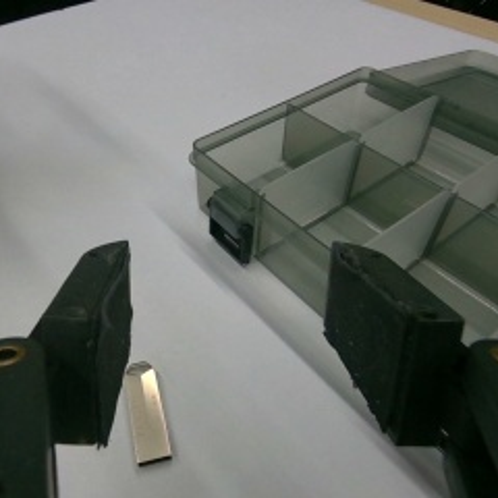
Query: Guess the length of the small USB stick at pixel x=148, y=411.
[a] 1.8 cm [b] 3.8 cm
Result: b
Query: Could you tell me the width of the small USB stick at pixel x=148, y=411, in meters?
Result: 0.013 m
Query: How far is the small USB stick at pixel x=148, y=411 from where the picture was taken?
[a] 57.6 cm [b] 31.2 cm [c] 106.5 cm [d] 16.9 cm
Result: d
